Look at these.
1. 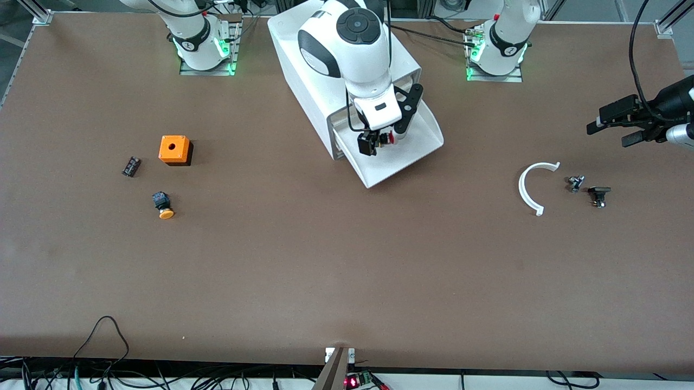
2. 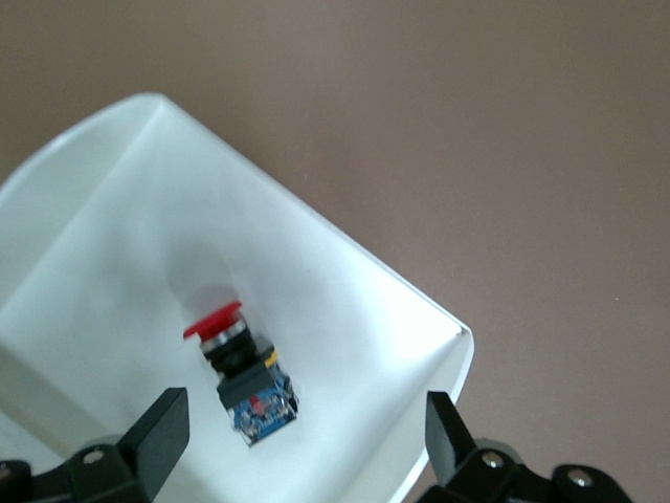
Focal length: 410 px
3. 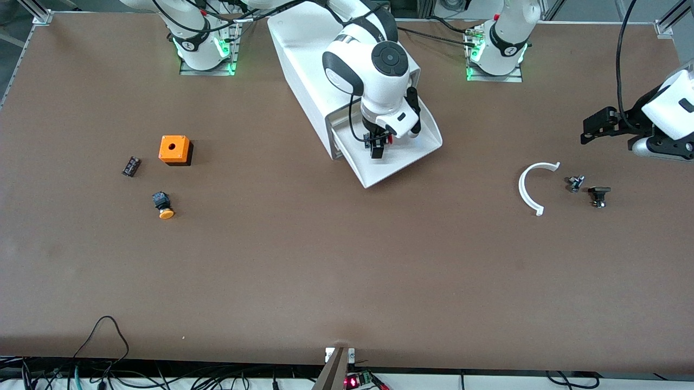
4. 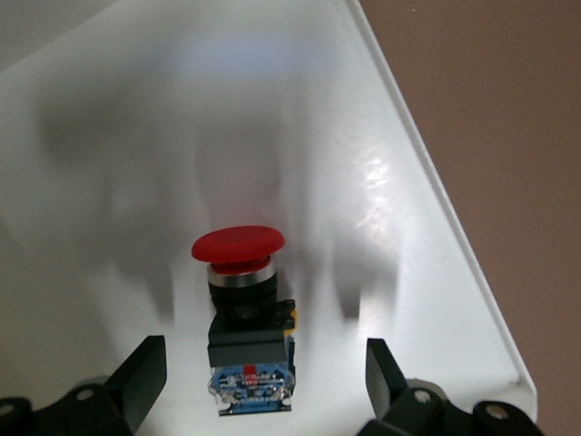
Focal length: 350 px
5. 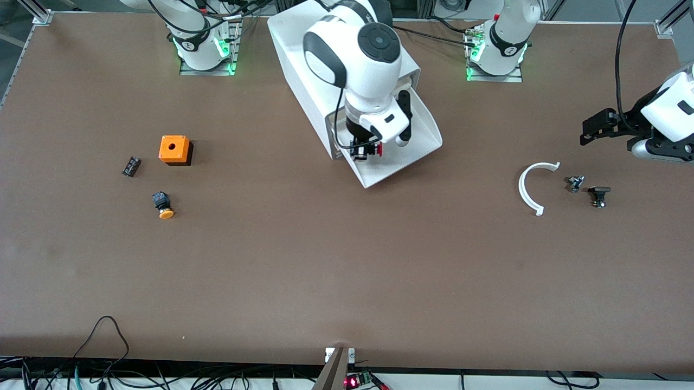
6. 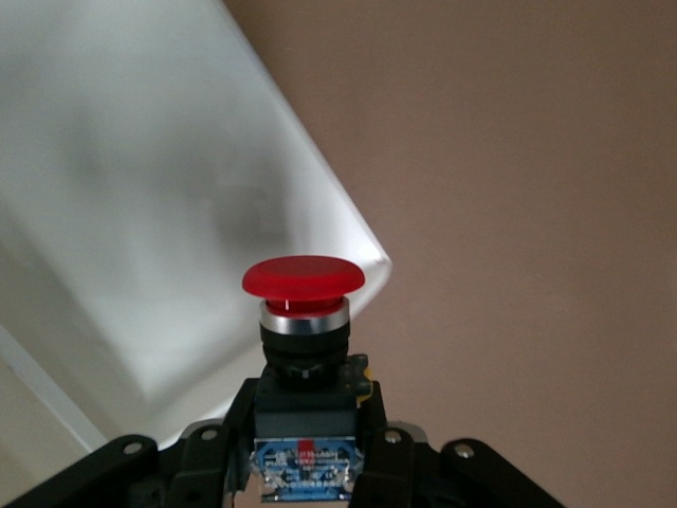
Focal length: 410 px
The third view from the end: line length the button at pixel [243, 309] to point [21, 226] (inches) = 4.8
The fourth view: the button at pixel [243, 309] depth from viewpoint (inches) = 5.7
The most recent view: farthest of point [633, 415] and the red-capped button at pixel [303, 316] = point [633, 415]
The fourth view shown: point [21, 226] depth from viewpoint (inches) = 6.8
